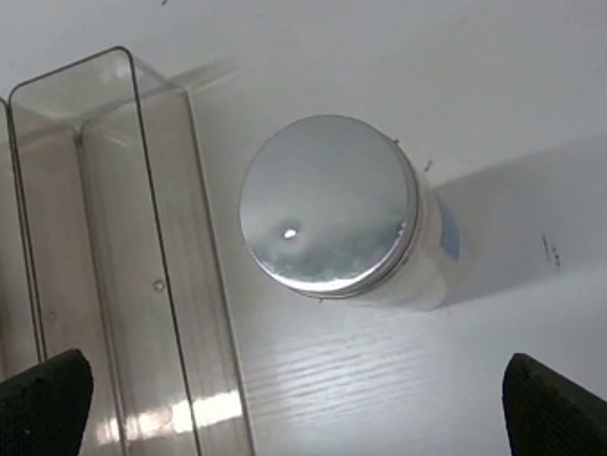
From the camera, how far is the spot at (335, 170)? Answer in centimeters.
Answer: 22.4 cm
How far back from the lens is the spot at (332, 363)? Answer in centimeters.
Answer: 36.8 cm
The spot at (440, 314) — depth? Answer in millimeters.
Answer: 353 mm
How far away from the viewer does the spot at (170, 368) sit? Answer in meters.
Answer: 0.399 m
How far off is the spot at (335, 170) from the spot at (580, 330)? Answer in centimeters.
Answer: 17.4 cm
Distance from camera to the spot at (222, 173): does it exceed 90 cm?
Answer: no
